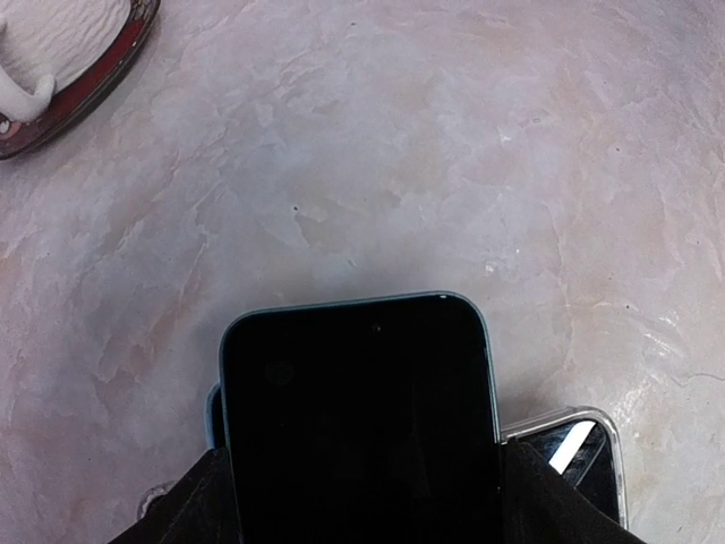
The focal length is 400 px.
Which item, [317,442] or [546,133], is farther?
[546,133]

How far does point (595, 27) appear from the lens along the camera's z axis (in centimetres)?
16.9

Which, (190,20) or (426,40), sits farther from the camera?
(190,20)

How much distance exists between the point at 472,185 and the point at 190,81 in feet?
0.487

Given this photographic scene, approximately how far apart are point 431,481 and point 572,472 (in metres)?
0.045

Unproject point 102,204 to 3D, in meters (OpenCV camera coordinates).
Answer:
(-0.124, -0.032, 0.160)

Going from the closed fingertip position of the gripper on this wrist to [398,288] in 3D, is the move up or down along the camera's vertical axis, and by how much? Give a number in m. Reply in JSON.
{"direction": "up", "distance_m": 0.045}

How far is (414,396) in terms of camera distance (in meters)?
0.095

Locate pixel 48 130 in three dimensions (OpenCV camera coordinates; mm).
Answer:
(-165, -74, 155)

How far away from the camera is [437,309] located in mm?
101

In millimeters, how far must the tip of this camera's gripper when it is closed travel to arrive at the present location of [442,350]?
36

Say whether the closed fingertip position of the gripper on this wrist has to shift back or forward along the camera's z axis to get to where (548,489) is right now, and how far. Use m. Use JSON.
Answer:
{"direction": "back", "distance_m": 0.023}

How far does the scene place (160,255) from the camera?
0.149 m

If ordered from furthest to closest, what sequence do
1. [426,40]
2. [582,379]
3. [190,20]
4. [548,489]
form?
[190,20], [426,40], [582,379], [548,489]

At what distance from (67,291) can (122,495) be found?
94mm

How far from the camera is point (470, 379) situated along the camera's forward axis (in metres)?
0.096

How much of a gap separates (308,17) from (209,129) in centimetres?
8.4

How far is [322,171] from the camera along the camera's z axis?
0.153 metres

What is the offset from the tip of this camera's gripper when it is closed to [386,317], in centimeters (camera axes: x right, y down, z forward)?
(0.5, -3.9, 0.6)

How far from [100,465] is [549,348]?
0.180 metres

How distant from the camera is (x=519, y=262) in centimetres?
13.6

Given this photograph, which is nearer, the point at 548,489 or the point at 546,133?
the point at 548,489

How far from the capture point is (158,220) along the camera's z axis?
6.06 inches

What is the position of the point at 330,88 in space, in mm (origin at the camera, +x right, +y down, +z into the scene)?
(-15, -82, 165)

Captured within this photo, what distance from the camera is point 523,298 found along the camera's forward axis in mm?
133

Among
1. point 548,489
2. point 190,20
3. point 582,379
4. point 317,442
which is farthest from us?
point 190,20

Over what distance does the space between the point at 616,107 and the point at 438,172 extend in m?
0.100
